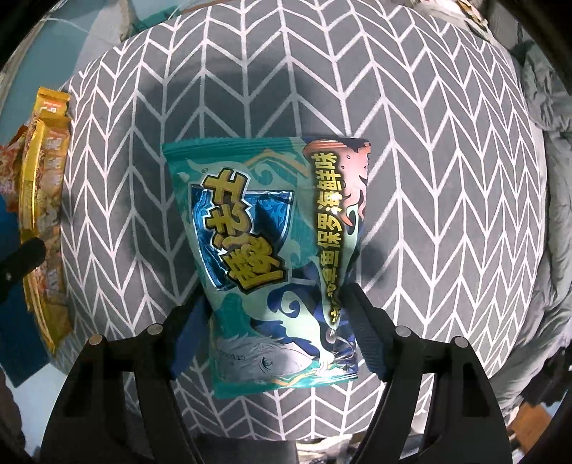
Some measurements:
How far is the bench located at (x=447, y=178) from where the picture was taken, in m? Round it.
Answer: 0.10 meters
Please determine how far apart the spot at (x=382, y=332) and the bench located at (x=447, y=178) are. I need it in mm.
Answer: 98 millimeters
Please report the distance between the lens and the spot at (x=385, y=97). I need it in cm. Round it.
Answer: 10 centimeters
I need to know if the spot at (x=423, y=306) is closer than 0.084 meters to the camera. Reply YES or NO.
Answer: NO
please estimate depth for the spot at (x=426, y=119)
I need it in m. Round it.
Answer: 0.10 meters
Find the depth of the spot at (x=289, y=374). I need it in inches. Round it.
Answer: 3 inches
